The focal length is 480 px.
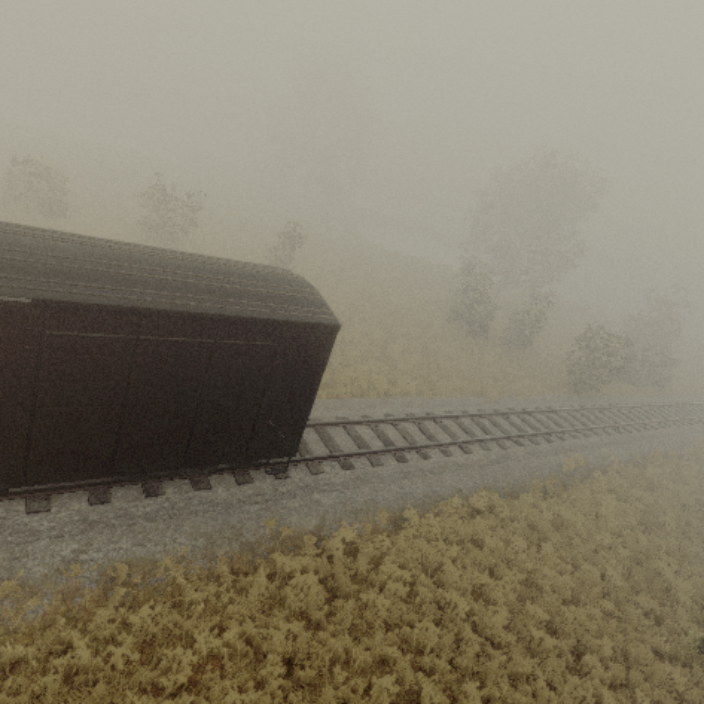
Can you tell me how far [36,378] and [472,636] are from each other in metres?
9.82

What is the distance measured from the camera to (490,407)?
21.4m

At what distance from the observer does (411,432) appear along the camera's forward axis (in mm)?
17161

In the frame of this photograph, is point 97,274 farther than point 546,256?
No

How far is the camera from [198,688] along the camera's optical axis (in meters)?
8.76

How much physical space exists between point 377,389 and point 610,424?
1275 cm

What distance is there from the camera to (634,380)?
32531mm

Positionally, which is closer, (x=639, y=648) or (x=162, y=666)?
(x=162, y=666)

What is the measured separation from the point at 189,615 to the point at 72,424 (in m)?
4.28

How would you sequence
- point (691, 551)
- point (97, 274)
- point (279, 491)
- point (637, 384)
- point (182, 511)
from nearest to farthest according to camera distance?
point (97, 274) < point (182, 511) < point (279, 491) < point (691, 551) < point (637, 384)

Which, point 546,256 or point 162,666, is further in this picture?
point 546,256

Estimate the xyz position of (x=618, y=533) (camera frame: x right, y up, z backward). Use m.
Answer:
(9.27, -6.26, -16.12)

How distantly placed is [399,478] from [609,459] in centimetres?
1194

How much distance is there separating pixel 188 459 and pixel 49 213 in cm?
2181

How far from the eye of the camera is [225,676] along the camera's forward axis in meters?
9.07

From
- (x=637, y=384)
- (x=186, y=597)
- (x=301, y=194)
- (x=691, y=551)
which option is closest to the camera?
(x=186, y=597)

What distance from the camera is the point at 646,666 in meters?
11.7

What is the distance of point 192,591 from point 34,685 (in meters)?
2.55
